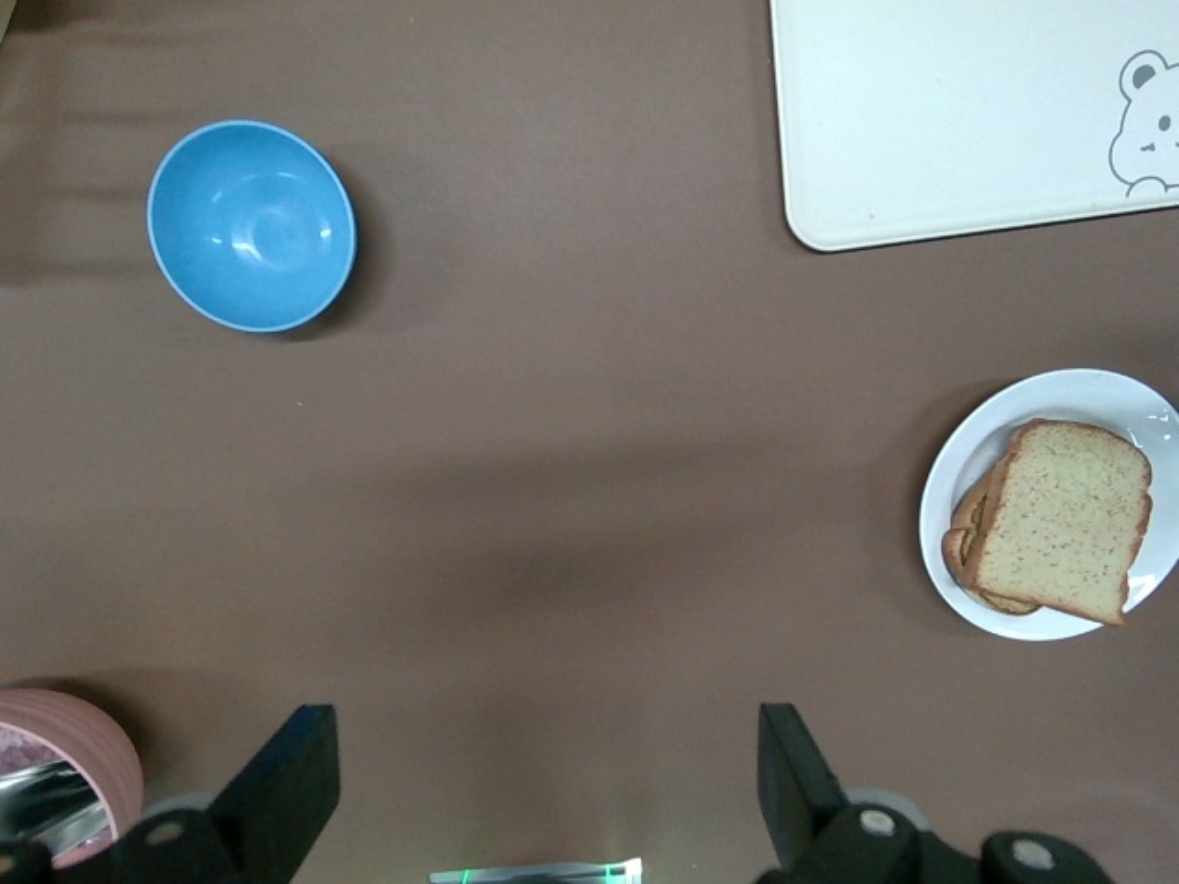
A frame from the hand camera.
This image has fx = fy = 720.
Any idea how wide the bread at pixel [1065, 507] is? Measure in centimetres.
Answer: 11.3 centimeters
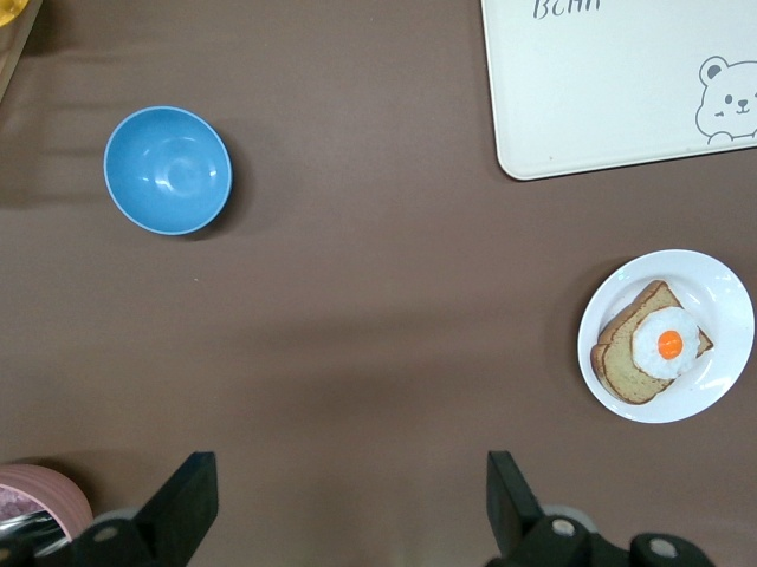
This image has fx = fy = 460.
Any idea how wide the plate at pixel [707, 289] is? Measure in centimetres.
Answer: 22.2 centimeters
